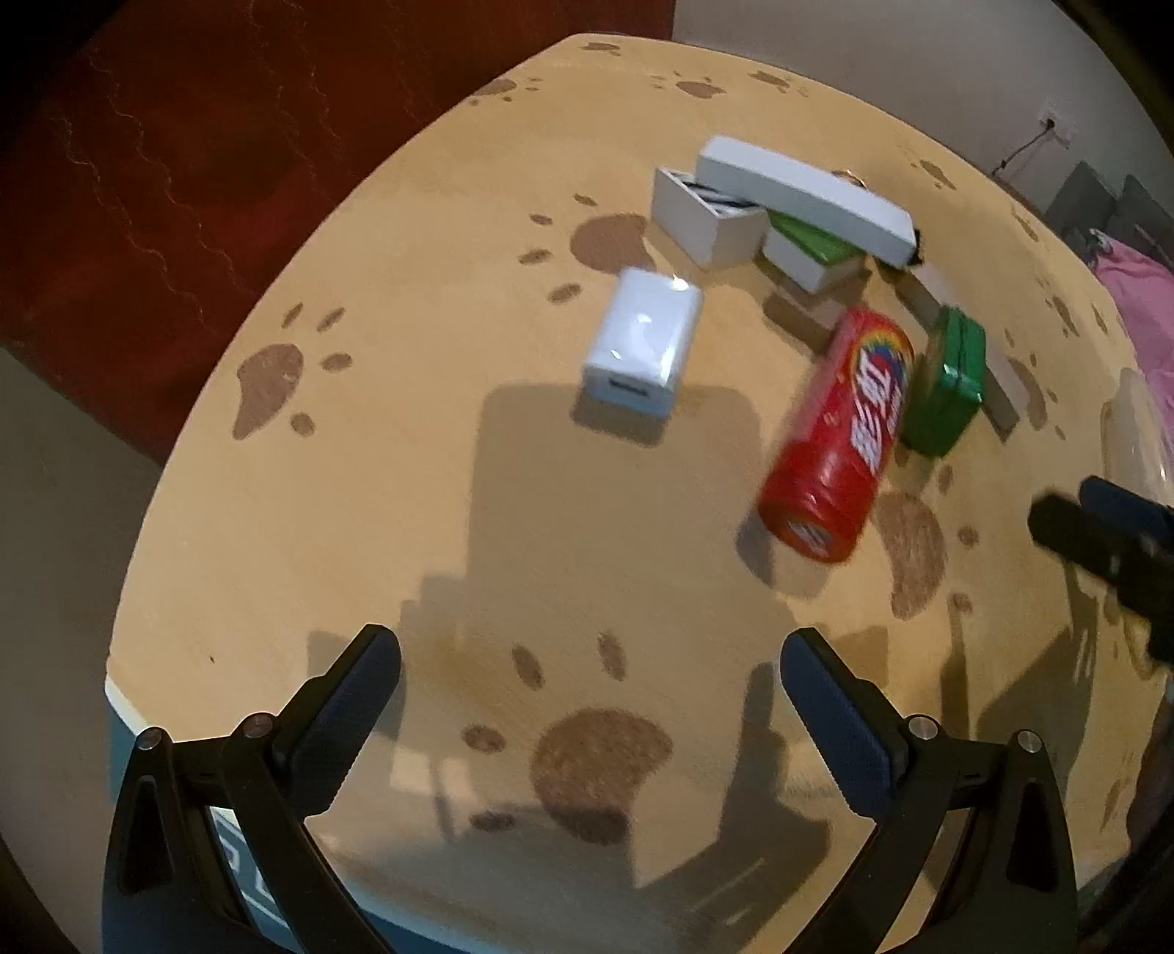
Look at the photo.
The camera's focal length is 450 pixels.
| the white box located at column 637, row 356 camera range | 5.2 inches |
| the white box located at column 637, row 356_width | 1.1 inches |
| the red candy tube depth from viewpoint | 4.5 inches |
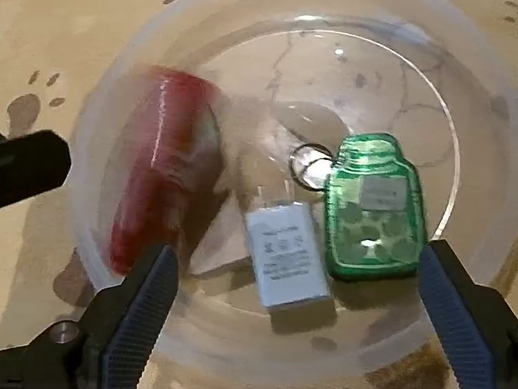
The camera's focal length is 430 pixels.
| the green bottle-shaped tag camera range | 7.0 inches |
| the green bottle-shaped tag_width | 1.6 inches |
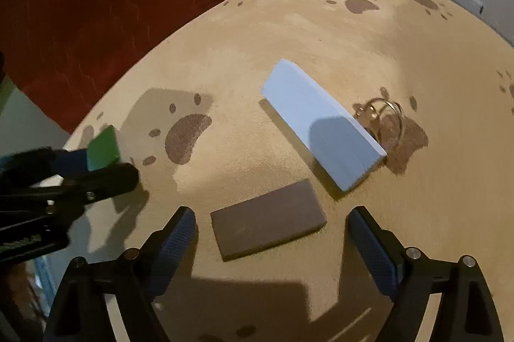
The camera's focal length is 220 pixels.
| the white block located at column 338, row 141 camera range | 4.4 inches |
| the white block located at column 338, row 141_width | 1.2 inches |
